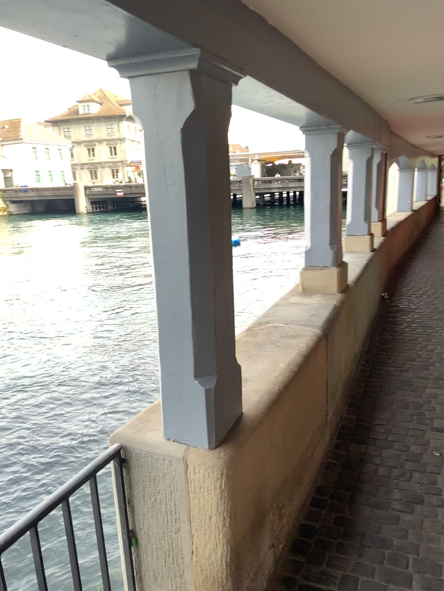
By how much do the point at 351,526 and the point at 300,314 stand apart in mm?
1199

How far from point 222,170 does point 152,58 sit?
0.36m

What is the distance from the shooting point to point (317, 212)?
3.37 meters

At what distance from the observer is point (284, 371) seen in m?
2.13

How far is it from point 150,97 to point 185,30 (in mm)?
230

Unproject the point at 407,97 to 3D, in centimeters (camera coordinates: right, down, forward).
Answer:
(144, -149, 381)

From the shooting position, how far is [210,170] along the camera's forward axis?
1408mm

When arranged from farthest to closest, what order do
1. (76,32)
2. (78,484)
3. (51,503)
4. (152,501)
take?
(152,501)
(78,484)
(51,503)
(76,32)

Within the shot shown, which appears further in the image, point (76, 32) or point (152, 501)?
point (152, 501)

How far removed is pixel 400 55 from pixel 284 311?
1.50 metres

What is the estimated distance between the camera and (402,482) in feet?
8.15

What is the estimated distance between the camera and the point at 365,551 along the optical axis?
6.74 ft

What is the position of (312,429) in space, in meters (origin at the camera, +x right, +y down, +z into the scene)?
(0.49, 0.76, 2.65)

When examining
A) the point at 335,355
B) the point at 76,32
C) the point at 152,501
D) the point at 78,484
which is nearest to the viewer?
the point at 76,32

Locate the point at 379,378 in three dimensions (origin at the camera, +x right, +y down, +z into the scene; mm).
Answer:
(1198, 680, 3723)

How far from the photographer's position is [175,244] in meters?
1.42

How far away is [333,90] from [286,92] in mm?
962

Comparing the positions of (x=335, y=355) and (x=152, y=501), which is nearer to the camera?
(x=152, y=501)

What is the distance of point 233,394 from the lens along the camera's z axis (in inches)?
67.5

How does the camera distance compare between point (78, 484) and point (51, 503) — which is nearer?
point (51, 503)

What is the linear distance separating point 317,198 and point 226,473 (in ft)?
7.40

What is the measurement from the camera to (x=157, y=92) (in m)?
1.34

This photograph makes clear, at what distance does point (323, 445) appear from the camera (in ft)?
9.35
